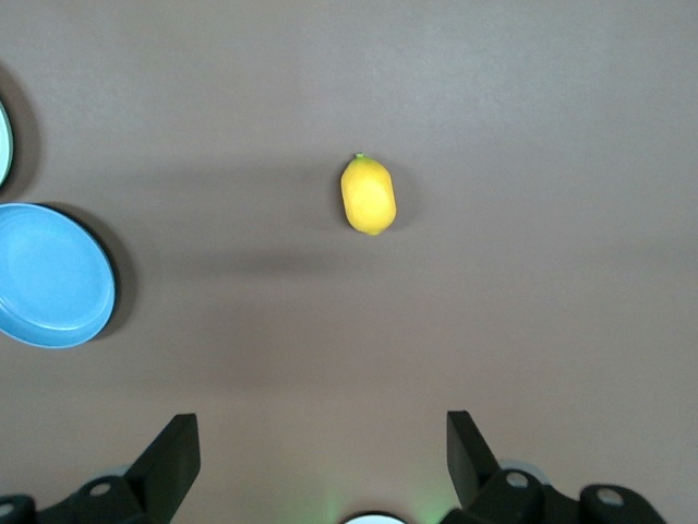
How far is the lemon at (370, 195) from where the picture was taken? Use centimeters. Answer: ~45.3cm
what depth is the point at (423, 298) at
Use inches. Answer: ~21.7in
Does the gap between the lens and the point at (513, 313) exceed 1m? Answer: No
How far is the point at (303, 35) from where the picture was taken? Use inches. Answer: ~18.1in
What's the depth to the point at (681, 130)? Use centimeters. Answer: ~47.1cm
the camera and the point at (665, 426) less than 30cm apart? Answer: No
